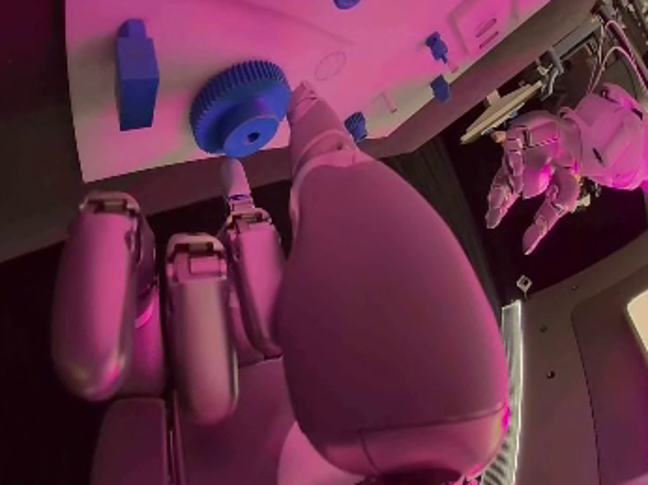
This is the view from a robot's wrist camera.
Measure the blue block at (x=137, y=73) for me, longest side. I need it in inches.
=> ~1.2 in
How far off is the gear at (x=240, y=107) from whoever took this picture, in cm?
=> ~11.9 cm
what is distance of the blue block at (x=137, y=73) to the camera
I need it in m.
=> ~0.060 m
